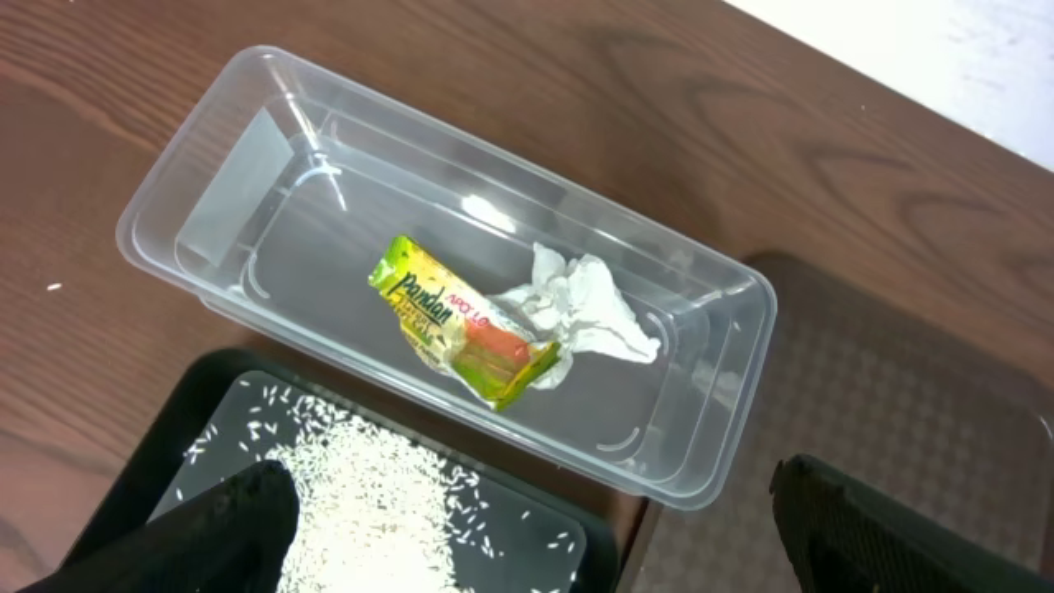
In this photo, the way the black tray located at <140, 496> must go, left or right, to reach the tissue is right.
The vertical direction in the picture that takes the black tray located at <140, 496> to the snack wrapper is up.
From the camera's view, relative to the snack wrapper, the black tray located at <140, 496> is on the left.
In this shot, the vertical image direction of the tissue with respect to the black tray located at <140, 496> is up.
